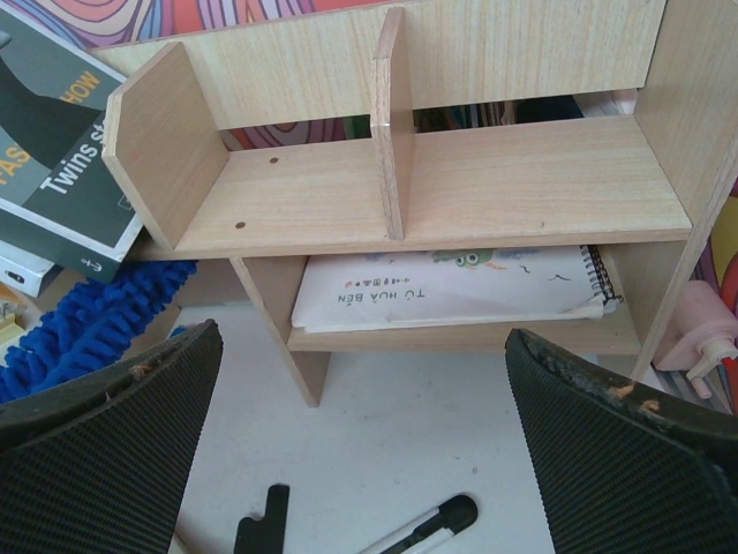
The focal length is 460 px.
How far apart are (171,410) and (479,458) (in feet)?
1.317

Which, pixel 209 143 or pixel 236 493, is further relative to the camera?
pixel 236 493

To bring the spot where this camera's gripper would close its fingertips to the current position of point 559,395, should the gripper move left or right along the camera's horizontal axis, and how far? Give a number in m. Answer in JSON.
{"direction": "right", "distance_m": 0.048}

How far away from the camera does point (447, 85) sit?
0.372 meters

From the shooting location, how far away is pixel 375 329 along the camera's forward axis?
42.8 centimetres

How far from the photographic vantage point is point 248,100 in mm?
407

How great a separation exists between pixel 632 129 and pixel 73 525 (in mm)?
420

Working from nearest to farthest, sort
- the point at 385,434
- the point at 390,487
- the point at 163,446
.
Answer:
the point at 163,446, the point at 390,487, the point at 385,434

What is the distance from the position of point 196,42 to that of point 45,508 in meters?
0.393

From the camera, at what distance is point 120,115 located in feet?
1.001

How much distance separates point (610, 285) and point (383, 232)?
221mm

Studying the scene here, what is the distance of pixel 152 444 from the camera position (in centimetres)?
10.4

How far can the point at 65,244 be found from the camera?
1.031ft

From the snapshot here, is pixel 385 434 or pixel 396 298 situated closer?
pixel 396 298

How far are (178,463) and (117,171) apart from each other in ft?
0.851

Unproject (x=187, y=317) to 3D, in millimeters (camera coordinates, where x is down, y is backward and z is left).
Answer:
(52, -664, 263)

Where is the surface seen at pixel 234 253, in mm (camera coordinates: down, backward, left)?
(-22, -356, 104)

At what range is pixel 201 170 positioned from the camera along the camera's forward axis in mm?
402

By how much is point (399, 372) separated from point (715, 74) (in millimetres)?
393

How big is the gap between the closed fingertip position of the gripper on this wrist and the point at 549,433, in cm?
6.2

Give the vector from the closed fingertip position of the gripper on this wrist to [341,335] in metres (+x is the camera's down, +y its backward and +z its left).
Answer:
(0.033, -0.284, 0.023)

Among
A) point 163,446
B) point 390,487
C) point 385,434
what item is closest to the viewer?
point 163,446

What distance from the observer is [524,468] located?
0.439 metres

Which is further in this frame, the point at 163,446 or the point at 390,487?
the point at 390,487

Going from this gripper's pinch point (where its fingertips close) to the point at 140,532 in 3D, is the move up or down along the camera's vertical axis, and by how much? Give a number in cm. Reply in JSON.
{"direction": "down", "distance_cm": 3.7}

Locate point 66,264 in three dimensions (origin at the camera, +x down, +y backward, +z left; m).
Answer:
(-0.013, -0.330, 0.220)

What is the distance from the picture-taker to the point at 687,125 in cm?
28.7
